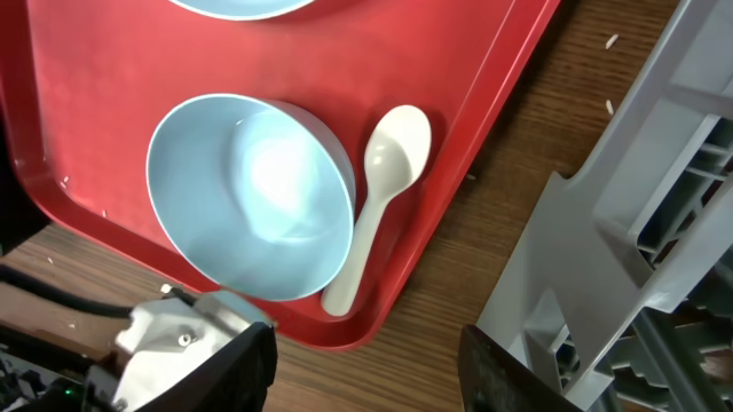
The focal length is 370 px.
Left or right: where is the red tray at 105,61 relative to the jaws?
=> Left
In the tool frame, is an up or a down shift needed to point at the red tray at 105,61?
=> Up
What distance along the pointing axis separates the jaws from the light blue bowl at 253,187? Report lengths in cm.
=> 14.9 cm
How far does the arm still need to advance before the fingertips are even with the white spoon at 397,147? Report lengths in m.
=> 0.119 m
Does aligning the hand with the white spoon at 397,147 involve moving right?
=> Yes
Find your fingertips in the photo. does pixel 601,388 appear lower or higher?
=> Lower
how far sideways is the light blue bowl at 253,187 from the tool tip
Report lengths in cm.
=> 7.1 cm left
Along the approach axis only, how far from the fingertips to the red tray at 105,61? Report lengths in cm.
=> 17.5 cm
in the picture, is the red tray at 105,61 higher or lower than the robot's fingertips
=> Higher
